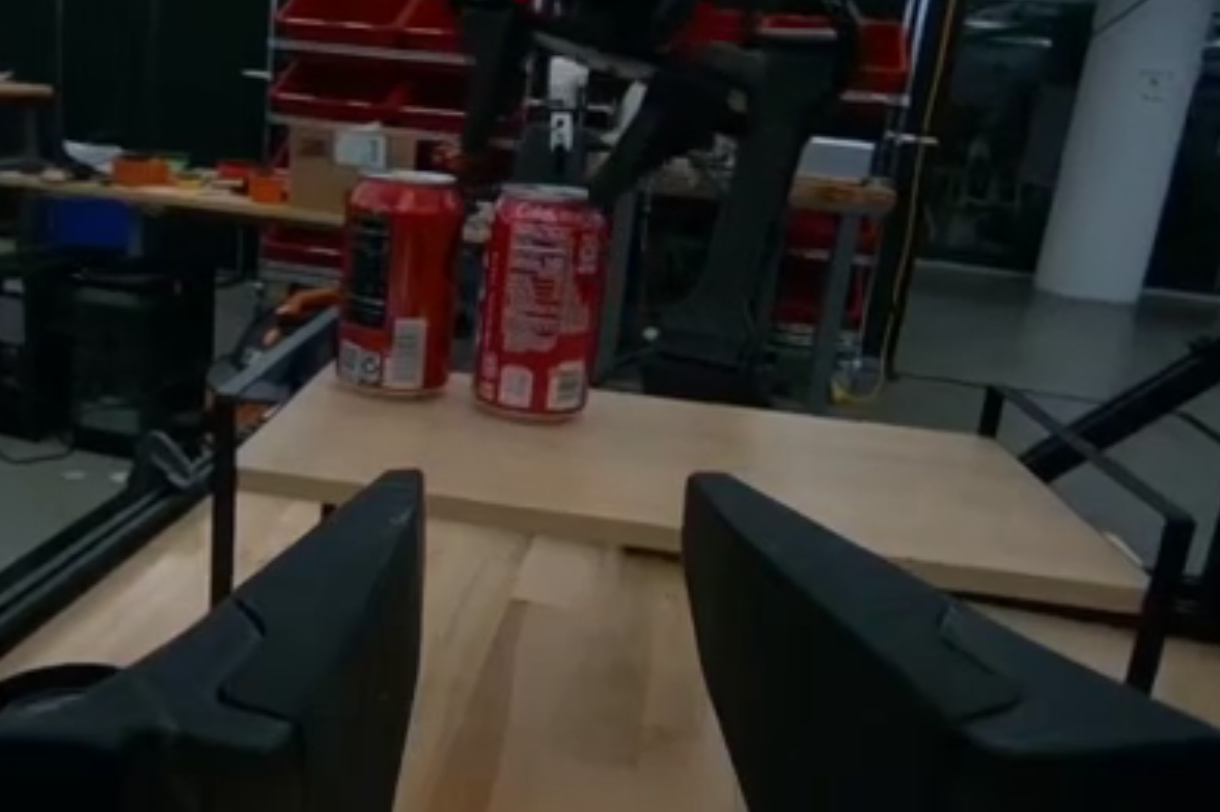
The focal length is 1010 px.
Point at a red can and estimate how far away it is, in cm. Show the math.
Position in the image: (406, 210)
Endpoints: (387, 393), (408, 173)
Span in pixels = √((408 − 387)² + (393 − 173)²) = 221 px
Actual span ≈ 12.1 cm
Distance = focal length × actual span ÷ span in pixels = 1010 × 12.1 ÷ 221 = 55.3 cm
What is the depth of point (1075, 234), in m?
4.929
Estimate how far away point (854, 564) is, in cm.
8.2
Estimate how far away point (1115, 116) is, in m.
4.812
